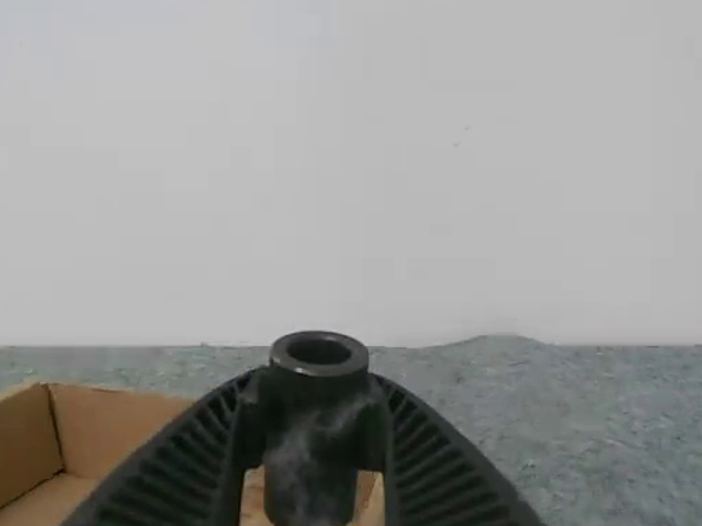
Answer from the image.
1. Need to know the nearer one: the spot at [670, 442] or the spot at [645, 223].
Should be the spot at [670, 442].
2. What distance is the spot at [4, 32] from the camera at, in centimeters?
Roughly 36.2cm from the viewpoint.
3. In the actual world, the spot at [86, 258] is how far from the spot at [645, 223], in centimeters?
Just about 34.9cm.
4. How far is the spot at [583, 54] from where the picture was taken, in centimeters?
Roughly 36.4cm from the viewpoint.
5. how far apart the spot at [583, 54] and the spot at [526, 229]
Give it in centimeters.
Approximately 10.7cm.
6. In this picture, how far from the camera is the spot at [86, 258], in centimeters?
Around 39.2cm.
